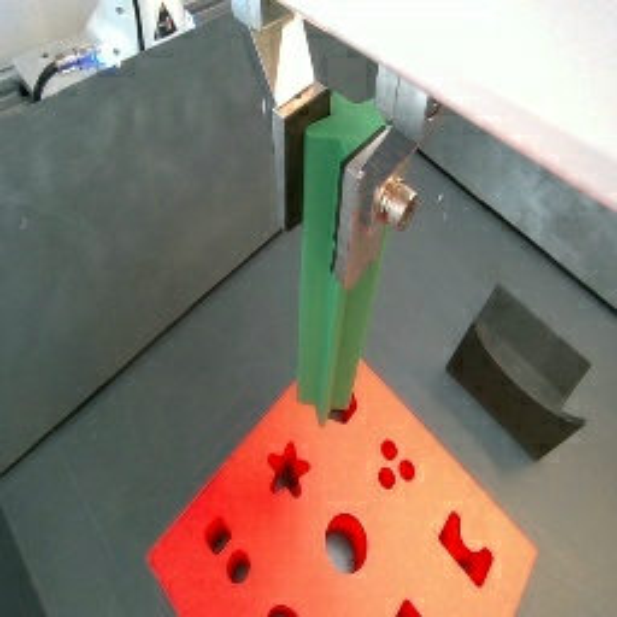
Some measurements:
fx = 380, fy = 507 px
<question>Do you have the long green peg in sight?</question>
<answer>Yes</answer>
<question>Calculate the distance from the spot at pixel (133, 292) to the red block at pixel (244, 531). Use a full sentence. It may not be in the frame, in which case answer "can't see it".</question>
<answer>The Euclidean distance from the spot at pixel (133, 292) to the red block at pixel (244, 531) measures 228 mm.</answer>
